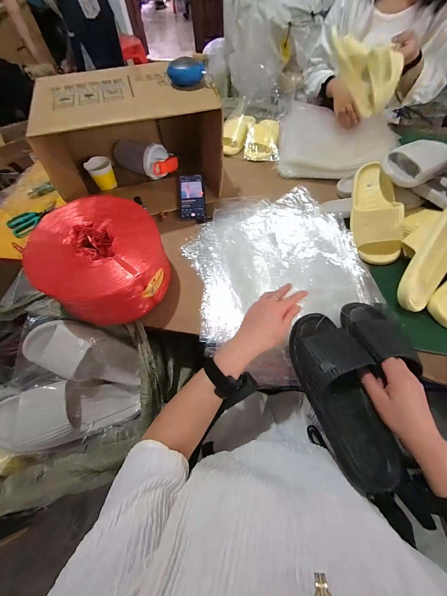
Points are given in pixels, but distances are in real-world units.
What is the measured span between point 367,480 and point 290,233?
48.3cm

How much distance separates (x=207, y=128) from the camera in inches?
23.56

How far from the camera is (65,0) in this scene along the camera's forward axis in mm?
1481

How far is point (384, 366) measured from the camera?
0.365 meters

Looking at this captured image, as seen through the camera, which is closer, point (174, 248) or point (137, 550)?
point (137, 550)

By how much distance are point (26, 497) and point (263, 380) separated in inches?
19.52

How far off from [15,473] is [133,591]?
0.454m

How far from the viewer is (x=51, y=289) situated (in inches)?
17.58

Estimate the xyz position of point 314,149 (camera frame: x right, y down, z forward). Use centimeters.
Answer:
(29.9, -48.7, 77.2)

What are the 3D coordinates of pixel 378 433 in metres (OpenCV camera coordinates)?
(0.230, 0.201, 0.349)

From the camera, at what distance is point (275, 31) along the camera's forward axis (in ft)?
5.779

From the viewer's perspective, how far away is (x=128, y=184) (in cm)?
76.5

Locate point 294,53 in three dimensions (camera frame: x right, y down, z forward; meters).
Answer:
(0.607, -2.102, 2.015)

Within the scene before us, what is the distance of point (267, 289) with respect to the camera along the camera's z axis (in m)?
0.534

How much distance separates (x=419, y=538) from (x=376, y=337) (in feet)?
1.104

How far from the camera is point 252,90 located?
2084 mm

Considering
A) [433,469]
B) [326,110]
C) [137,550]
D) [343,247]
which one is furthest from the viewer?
[326,110]

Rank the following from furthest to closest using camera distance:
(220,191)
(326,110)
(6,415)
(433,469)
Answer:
(326,110)
(220,191)
(6,415)
(433,469)

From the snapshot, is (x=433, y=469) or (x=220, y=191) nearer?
(x=433, y=469)

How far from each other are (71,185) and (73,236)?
199 millimetres

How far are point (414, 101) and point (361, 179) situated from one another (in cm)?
60.2

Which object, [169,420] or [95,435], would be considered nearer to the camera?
[169,420]

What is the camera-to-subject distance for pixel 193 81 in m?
0.542
